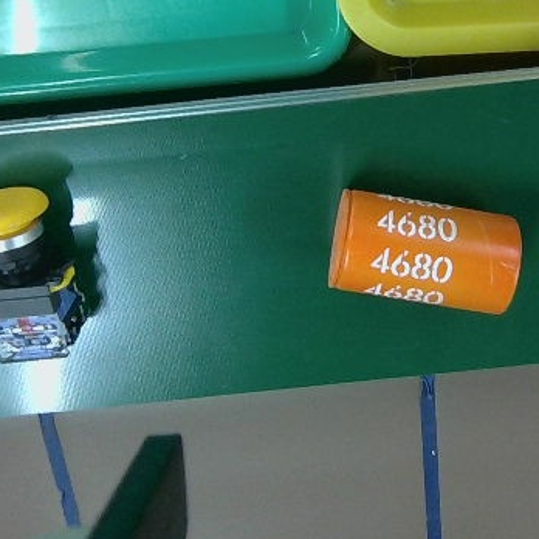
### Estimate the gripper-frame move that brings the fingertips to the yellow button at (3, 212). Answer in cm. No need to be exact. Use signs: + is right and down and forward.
-16, -3, +16

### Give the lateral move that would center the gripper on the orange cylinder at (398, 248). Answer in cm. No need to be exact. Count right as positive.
+1

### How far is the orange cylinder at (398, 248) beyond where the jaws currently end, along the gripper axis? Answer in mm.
158

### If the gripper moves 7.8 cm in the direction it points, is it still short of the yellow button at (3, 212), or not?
yep

